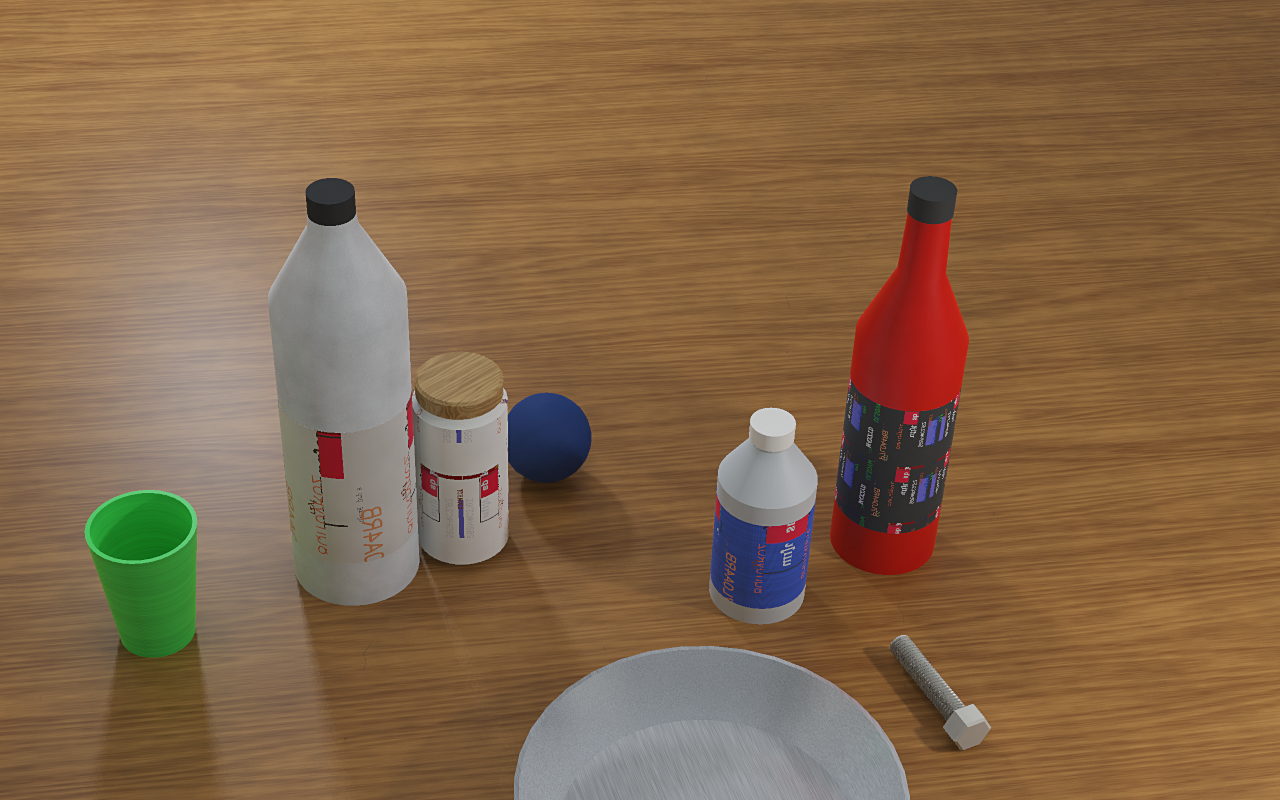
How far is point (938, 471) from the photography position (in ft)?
4.568

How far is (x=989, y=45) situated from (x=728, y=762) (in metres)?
1.017

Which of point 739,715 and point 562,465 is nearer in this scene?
point 739,715

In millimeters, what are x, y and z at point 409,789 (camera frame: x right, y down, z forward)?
(-145, 245, 1270)

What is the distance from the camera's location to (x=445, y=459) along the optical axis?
4.475ft

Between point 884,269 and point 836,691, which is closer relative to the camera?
point 836,691

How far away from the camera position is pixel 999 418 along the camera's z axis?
158.3 cm

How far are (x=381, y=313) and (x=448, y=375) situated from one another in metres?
0.111

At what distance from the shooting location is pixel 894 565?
4.701 feet

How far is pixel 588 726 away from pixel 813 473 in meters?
0.227

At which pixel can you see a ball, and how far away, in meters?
[547, 437], 1.460 meters

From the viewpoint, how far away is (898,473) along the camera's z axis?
1379 mm

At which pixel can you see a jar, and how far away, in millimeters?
[461,457], 1362 millimeters

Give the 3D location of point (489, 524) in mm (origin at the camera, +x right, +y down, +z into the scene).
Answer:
(-105, 87, 1410)

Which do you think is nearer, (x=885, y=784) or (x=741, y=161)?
(x=885, y=784)

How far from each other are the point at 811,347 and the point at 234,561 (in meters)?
0.506

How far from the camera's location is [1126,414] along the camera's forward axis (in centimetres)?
159.2

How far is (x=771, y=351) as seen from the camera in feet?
5.384

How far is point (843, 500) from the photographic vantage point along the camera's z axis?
4.669 ft
